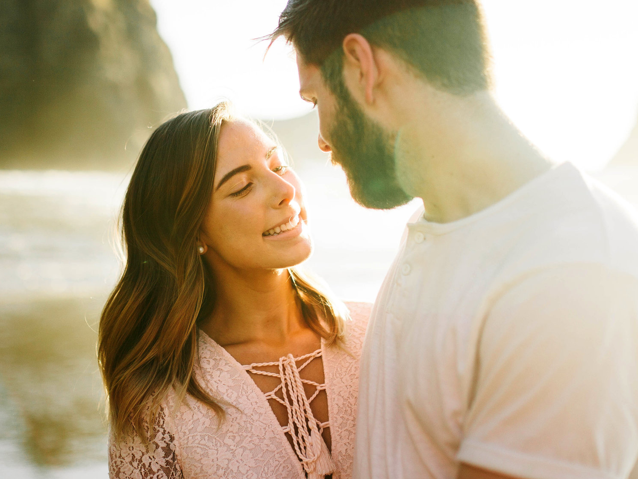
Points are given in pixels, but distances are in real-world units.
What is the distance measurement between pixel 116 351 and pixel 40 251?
510 inches

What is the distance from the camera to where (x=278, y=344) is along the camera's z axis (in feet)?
9.37

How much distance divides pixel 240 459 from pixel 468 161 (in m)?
1.37

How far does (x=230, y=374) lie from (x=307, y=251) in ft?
1.95

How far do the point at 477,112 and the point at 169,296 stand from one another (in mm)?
1564

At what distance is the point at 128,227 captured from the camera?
2.88 meters

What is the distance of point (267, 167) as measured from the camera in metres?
2.79

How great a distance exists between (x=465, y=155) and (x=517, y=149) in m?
0.13

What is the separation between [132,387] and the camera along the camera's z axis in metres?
2.46

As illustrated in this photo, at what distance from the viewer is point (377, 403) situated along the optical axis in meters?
1.89

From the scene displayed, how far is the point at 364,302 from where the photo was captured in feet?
11.0

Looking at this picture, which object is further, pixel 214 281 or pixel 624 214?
pixel 214 281

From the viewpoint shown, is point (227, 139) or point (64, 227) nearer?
point (227, 139)

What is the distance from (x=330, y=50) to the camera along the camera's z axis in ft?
6.32

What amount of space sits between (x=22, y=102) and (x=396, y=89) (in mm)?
78760

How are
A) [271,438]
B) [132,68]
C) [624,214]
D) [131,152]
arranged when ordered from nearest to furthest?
1. [624,214]
2. [271,438]
3. [131,152]
4. [132,68]

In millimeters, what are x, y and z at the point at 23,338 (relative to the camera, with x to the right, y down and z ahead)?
(-3689, 1246, 7794)

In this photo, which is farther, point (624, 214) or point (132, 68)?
point (132, 68)

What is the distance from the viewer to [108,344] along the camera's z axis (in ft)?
8.96

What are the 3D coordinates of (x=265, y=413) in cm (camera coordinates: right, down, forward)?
(-21, 67, 250)

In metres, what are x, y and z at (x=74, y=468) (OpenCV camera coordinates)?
(-1.81, 1.70, 4.69)

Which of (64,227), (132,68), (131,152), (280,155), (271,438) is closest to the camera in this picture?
(271,438)

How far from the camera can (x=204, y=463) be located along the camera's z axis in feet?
7.69
